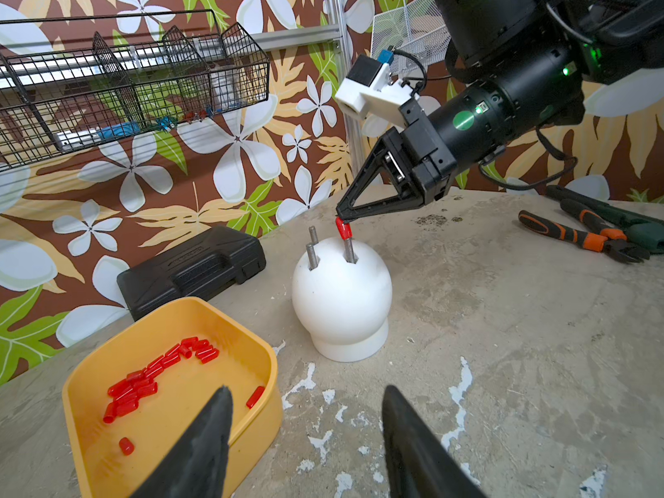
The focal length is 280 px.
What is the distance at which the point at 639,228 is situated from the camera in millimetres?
388

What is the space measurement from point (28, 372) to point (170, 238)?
301 mm

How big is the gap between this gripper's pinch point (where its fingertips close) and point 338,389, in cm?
22.2

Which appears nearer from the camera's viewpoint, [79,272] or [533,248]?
[533,248]

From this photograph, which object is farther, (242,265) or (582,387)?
(242,265)

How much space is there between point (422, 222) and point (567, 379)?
34.3 centimetres

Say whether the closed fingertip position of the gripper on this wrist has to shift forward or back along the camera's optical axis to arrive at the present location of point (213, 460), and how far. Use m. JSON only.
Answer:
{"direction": "back", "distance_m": 0.019}

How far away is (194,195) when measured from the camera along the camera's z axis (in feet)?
1.942

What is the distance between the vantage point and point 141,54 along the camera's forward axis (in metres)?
0.453

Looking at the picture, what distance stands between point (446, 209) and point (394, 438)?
1.873ft

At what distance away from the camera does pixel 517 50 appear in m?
0.224

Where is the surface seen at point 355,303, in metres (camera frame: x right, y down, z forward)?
(0.022, 0.051, 0.284)

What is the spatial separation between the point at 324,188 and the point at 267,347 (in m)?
0.642

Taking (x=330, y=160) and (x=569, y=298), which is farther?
(x=330, y=160)

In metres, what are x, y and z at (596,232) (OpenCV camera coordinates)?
(0.370, -0.022, 0.425)

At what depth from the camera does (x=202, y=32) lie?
533mm

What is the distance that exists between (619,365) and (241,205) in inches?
25.93

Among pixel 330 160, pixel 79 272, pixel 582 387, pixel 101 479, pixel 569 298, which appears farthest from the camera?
pixel 330 160

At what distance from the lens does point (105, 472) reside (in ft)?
0.752

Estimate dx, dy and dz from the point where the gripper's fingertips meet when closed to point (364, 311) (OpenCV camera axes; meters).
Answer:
(0.040, 0.011, 0.195)

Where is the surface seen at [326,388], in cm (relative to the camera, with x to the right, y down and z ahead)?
(-0.7, 13.9, 30.2)

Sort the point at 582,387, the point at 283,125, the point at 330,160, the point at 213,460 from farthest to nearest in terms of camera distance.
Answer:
1. the point at 330,160
2. the point at 283,125
3. the point at 582,387
4. the point at 213,460

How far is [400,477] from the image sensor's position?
0.273 feet

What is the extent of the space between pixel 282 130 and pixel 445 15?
549 mm

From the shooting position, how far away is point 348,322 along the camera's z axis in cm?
28.7

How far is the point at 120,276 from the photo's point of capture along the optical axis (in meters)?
0.492

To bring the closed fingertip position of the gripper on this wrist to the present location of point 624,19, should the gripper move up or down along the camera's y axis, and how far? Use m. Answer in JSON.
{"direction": "up", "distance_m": 0.181}
